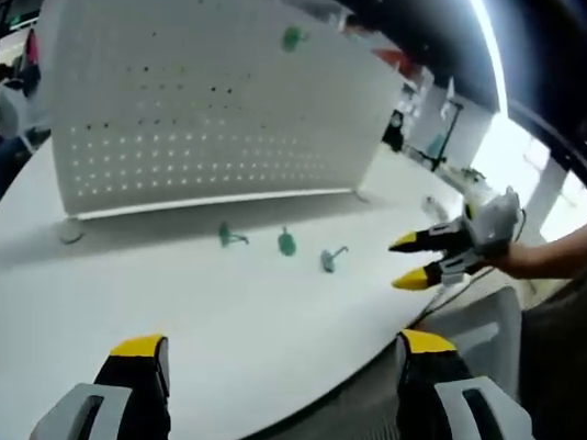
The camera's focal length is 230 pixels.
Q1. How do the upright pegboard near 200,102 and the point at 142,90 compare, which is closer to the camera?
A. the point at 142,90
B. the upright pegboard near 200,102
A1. A

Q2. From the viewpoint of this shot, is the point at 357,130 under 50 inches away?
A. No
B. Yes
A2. B

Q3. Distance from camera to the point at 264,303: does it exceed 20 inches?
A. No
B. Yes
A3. A

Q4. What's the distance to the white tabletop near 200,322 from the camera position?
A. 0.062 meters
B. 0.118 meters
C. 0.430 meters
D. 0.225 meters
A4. D

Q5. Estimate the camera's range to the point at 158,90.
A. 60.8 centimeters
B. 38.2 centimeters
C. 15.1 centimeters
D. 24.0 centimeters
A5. D

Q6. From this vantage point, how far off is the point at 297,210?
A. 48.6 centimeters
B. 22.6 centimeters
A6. A

